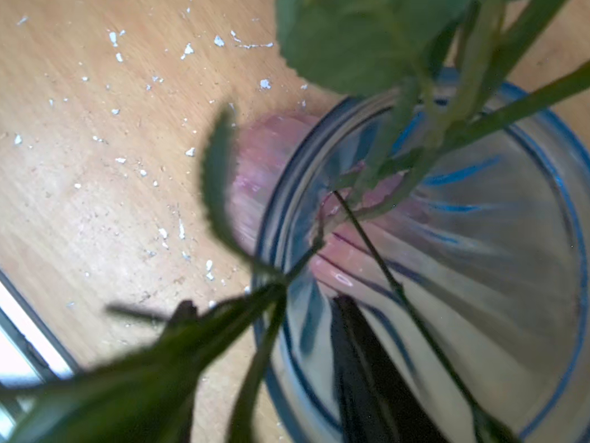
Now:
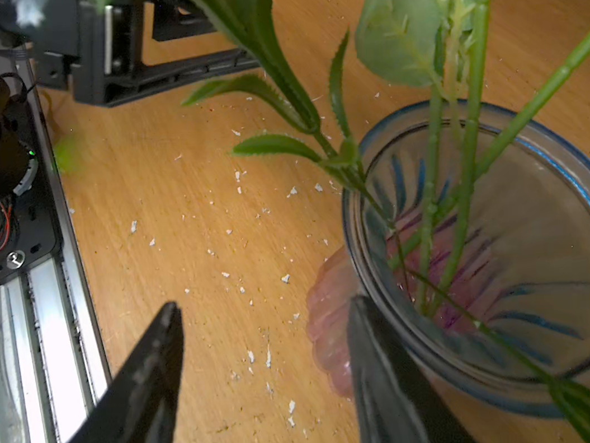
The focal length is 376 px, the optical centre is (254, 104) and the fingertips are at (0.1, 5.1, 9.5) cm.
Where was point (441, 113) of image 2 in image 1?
[410, 108]
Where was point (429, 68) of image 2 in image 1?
[416, 59]
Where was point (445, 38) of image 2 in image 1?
[464, 19]
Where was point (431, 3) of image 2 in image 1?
out of view
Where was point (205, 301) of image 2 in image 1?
[102, 192]
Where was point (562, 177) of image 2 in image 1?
[542, 162]
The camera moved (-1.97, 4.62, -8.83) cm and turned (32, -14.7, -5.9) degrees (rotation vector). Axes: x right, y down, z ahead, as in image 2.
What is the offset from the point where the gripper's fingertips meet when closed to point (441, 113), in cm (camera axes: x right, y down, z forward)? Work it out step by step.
In image 1: (410, 108)
Lens distortion: small
With the camera's turn undone = (410, 108) rotated by (-32, 14.7, 5.9) degrees = (582, 402)
Shift in y = 402 - 113 = 289 px
Pixels from centre = 402 - 104 = 298 px
Depth = (focal length * move down - pixels from centre * move ahead) / shift = (376 * 4.62 - 298 * (-8.83)) / 289 = (1737.12 - (-2631.34)) / 289 = 4368.46 / 289 = 15.1 cm
Right of the camera = (x - centre x) * depth / focal length = (441 - 254) * 15.1 / 376 = 7.5 cm
Down from the camera = (y - centre y) * depth / focal length = (113 - 104) * 15.1 / 376 = 0.4 cm
Offset = (right, down, depth) - fingertips = (7.5, 0.4, 15.1) - (0.1, 5.1, 9.5) = (7.4, -4.7, 5.6) cm
Would the fingertips close on that exact spot? no
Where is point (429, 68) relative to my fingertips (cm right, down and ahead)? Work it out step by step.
In image 1: (416, 59)
Lens distortion: small
With the camera's turn undone = (416, 59) rotated by (-32, 14.7, 5.9) degrees = (573, 324)
Shift in y = 324 - 68 = 256 px
Pixels from centre = 324 - 104 = 220 px
Depth = (focal length * move down - pixels from centre * move ahead) / shift = (376 * 4.62 - 220 * (-8.83)) / 256 = (1737.12 - (-1942.6)) / 256 = 3679.72 / 256 = 14.4 cm
Right of the camera = (x - centre x) * depth / focal length = (429 - 254) * 14.4 / 376 = 6.7 cm
Down from the camera = (y - centre y) * depth / focal length = (68 - 104) * 14.4 / 376 = -1.4 cm
Offset = (right, down, depth) - fingertips = (6.7, -1.4, 14.4) - (0.1, 5.1, 9.5) = (6.6, -6.5, 4.9) cm
Would the fingertips close on that exact spot? no
